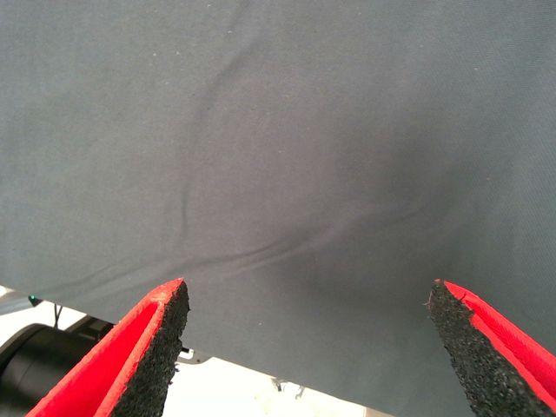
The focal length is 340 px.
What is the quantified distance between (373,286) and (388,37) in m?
0.124

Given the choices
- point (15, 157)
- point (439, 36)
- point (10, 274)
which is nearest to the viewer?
point (439, 36)

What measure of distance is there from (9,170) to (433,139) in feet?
0.733

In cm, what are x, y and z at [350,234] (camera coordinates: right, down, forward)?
(3.7, 1.1, 17.7)

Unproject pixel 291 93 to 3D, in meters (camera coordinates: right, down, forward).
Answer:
(0.005, -0.057, 0.156)

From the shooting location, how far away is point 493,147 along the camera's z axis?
0.156 meters

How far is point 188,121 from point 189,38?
0.121 feet

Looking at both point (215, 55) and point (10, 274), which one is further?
point (10, 274)

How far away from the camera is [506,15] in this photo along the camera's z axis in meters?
0.138

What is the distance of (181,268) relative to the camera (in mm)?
194

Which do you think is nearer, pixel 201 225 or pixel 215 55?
pixel 215 55

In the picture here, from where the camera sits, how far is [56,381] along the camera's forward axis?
42.8 centimetres

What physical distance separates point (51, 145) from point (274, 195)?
121mm

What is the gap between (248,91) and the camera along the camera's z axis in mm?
158

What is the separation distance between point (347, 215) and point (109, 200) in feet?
0.424

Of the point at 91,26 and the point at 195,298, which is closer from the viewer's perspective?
the point at 91,26

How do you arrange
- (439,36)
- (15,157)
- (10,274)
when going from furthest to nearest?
(10,274), (15,157), (439,36)

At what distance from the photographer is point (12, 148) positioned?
0.178 m

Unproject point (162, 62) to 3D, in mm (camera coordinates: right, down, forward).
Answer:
(-56, -72, 156)

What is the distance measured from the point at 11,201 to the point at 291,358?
18.9cm

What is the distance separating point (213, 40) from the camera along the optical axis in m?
0.151

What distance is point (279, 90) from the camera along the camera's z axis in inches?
6.16

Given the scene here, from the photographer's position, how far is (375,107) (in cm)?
15.5
